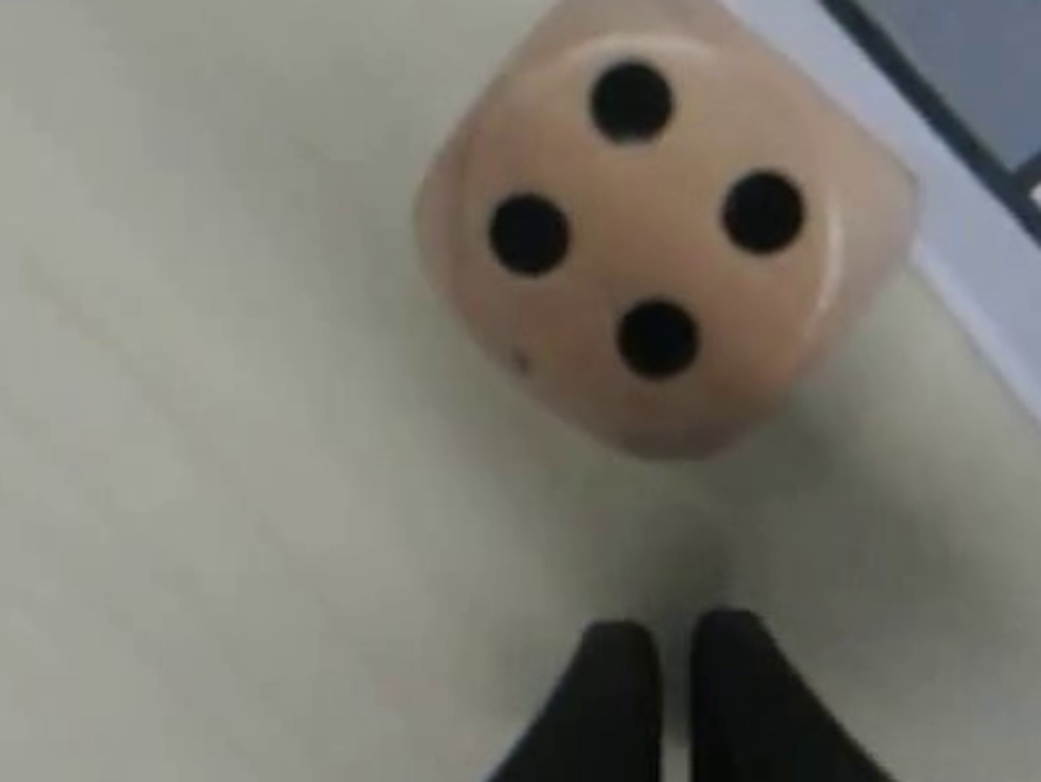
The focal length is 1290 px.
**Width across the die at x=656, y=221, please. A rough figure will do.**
0.03 meters or so.

